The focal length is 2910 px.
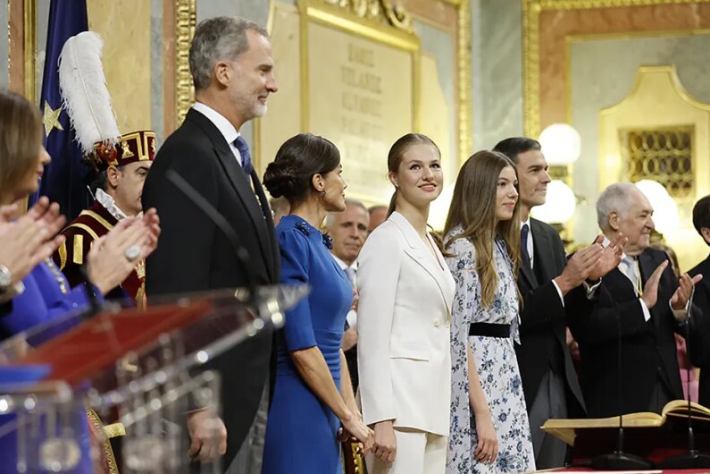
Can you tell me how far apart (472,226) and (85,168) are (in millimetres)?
1505

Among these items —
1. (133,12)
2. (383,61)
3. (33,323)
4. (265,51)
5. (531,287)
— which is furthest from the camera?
(383,61)

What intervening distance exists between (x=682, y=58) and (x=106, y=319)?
66.6 feet

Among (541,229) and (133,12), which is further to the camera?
(133,12)

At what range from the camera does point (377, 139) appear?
68.7 feet

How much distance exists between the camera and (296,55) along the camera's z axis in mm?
18842

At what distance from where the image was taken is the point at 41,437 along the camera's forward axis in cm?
433

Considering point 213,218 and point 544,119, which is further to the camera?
point 544,119

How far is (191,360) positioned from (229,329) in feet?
0.64

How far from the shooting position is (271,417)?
837 centimetres

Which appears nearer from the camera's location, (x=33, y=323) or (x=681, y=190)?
(x=33, y=323)

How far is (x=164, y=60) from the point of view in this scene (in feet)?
52.6

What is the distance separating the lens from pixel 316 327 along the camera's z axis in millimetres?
8633

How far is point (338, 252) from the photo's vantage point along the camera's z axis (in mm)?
14798

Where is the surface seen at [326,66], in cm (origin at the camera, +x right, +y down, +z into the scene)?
(-19, -114, 1959)

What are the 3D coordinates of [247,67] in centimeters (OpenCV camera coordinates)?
(-29, -45, 777)

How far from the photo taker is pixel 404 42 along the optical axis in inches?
858

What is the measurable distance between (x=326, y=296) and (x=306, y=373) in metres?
0.41

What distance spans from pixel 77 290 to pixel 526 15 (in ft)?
59.8

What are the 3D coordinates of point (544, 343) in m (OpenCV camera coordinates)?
(0.77, 0.43, 11.83)

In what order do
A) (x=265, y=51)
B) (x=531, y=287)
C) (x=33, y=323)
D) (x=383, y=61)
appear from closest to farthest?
1. (x=33, y=323)
2. (x=265, y=51)
3. (x=531, y=287)
4. (x=383, y=61)

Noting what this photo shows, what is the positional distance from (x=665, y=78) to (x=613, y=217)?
10874mm

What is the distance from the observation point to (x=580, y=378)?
1285cm
